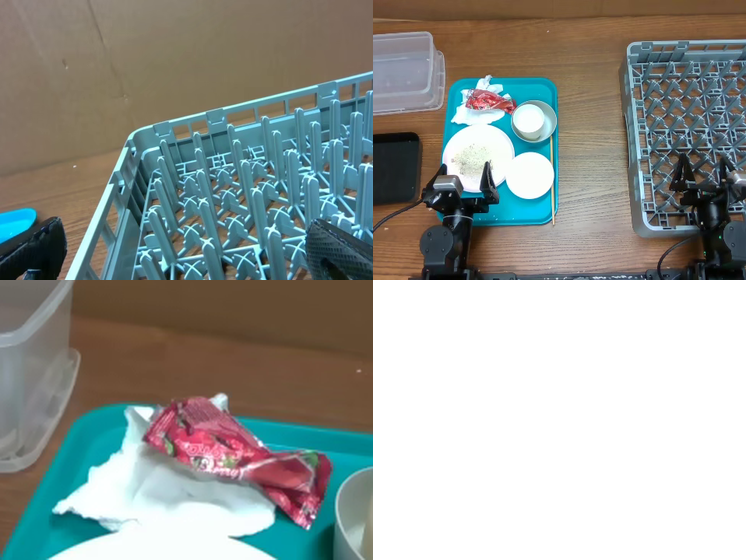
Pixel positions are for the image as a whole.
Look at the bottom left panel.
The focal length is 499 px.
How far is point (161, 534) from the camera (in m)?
0.293
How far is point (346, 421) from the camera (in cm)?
48.8
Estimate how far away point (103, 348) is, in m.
0.537
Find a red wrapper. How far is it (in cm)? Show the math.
Pixel: (237, 453)
Edges: (160, 410), (323, 496)
Span in pixels = √((323 - 160)² + (496 - 410)²) = 184 px
Physical span ≈ 13.5 cm
Depth = focal length × physical span / span in pixels = 499 × 13.5 / 184 = 36.6 cm
